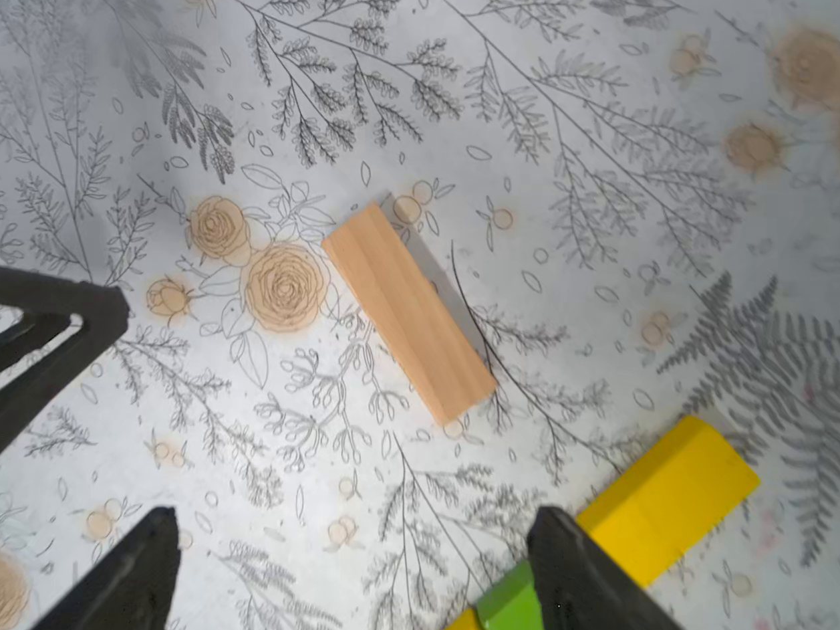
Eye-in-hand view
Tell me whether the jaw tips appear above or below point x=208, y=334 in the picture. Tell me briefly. In the picture, the jaw tips are below point x=208, y=334.
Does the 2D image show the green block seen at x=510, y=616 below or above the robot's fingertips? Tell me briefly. The green block seen at x=510, y=616 appears below the robot's fingertips in the 2D image.
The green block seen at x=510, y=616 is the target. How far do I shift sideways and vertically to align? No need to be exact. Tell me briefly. Shift it 63 millimeters right and 113 millimeters down.
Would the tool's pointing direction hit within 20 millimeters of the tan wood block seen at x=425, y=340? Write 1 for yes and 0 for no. 0
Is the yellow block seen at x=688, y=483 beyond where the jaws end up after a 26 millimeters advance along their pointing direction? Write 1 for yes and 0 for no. 1
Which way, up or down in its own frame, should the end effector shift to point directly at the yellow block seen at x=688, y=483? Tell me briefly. Shift down.
